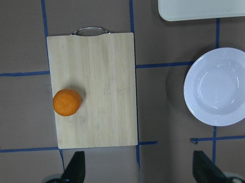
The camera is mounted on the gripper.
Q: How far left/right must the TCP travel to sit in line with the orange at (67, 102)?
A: The arm's lateral step to align the jaws with the orange at (67, 102) is 15.7 centimeters to the left.
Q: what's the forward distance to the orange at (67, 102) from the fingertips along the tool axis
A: The approach-axis offset between the TCP and the orange at (67, 102) is 28.9 centimeters.
